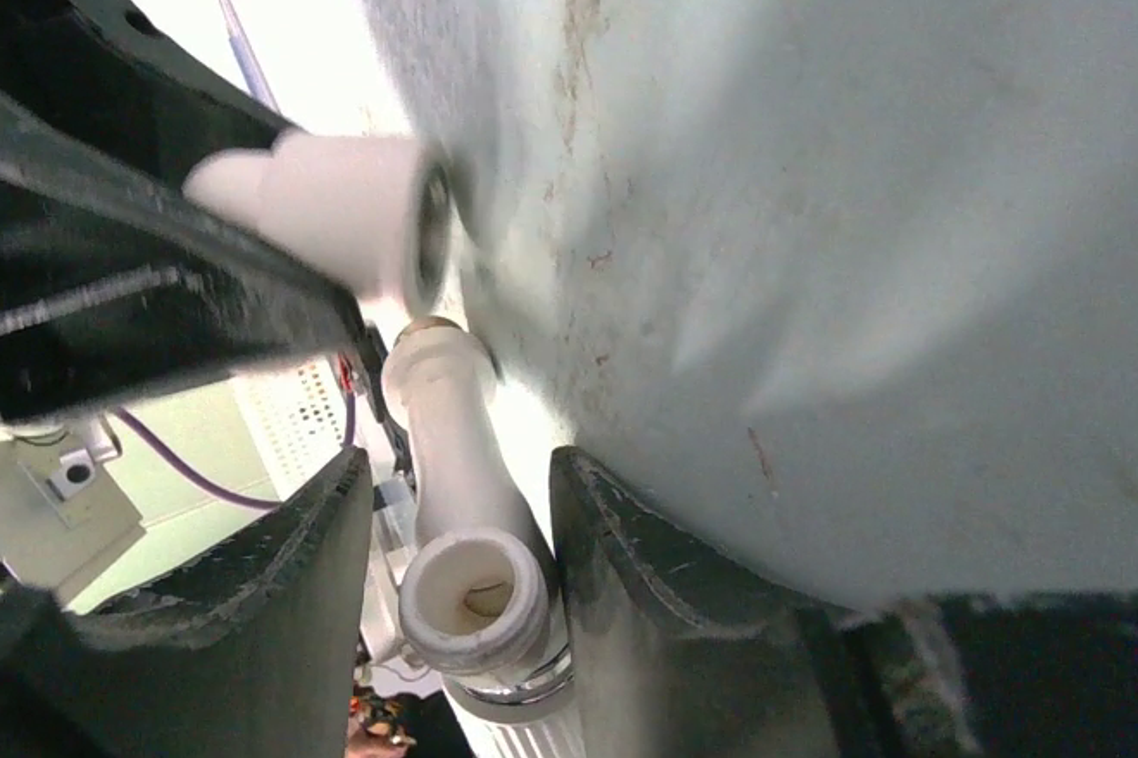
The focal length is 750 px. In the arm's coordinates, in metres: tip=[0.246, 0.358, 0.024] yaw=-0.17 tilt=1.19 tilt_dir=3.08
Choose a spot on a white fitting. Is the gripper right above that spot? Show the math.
White fitting: at (338, 200)
Going straight down, the gripper lands at: (460, 455)
Gap right in the picture ≈ -0.036 m
Gap up in the picture ≈ 0.039 m
Picture right, in the arm's axes = (cos(yaw), sin(yaw)) = (cos(-0.17), sin(-0.17)) = (0.986, -0.169)
Picture up, in the arm's axes = (-sin(yaw), cos(yaw)) = (0.169, 0.986)
Move = gap right × picture right + gap up × picture up = -0.036 × (0.986, -0.169) + 0.039 × (0.169, 0.986) = (-0.029, 0.045) m
New position = tip + move = (0.246, 0.358) + (-0.029, 0.045) = (0.217, 0.403) m
Distance to move = √((-0.029)² + 0.045²) = 0.054 m
Lined up (within 0.02 m)? 0.054 ≥ 0.02, so no
